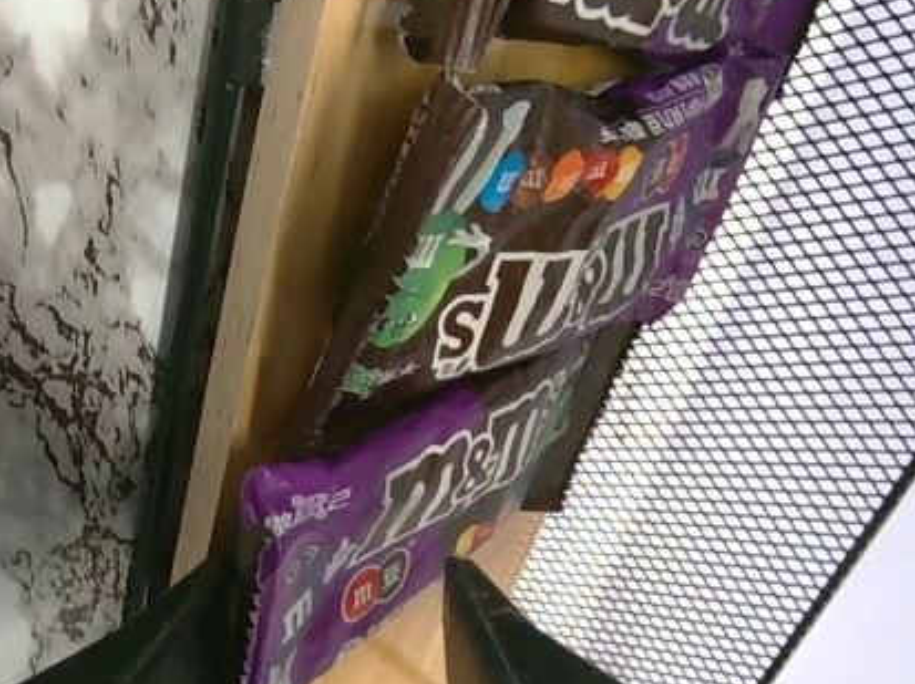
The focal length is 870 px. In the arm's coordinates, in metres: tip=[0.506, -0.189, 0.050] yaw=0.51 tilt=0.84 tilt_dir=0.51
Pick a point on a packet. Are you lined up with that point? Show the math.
Packet: at (351, 530)
Where the gripper would land, going straight down: (333, 580)
Offset right in the image: about 0.005 m
Offset up in the image: about 0.010 m
Image right, in the arm's axes = (cos(yaw), sin(yaw)) = (cos(0.51), sin(0.51)) = (0.873, 0.488)
Image up, in the arm's axes = (-sin(yaw), cos(yaw)) = (-0.488, 0.873)
Move = offset right * image right + offset up * image up = 0.005 * (0.873, 0.488) + 0.010 * (-0.488, 0.873) = (-0.001, 0.011) m
Goal = tip + move = (0.506, -0.189) + (-0.001, 0.011) = (0.505, -0.178) m
Length of the move = sqrt((-0.001)^2 + 0.011^2) = 0.011 m
Lined up (within 0.02 m)? 0.011 < 0.02, so yes
